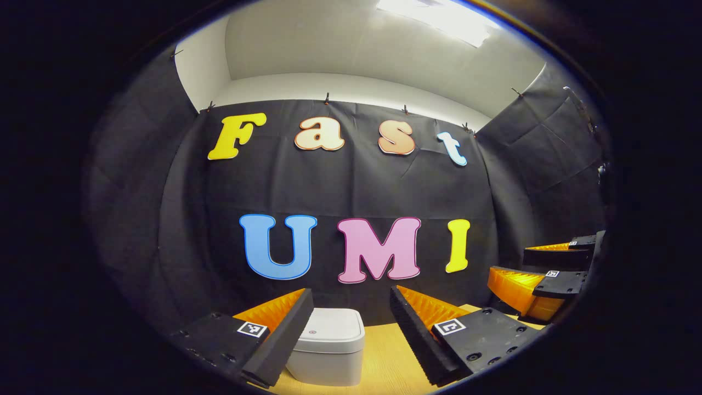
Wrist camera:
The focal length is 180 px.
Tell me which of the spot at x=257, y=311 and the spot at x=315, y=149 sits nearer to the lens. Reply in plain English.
Of the two, the spot at x=257, y=311 and the spot at x=315, y=149, the one nearest the camera is the spot at x=257, y=311.
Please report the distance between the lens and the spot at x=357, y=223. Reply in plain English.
The image puts the spot at x=357, y=223 at a depth of 27 inches.
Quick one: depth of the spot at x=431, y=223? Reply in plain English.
Looking through the camera, the spot at x=431, y=223 is about 29 inches away.
